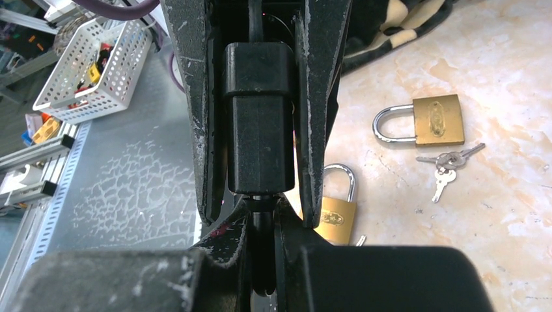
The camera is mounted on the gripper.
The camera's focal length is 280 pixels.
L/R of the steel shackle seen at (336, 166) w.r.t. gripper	Right
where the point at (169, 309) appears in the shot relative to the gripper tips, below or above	Below
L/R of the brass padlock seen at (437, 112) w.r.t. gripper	Right
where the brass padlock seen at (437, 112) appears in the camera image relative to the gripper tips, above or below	Above
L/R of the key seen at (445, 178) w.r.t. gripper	Right
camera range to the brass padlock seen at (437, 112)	336 millimeters
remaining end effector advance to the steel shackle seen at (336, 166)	148 millimeters
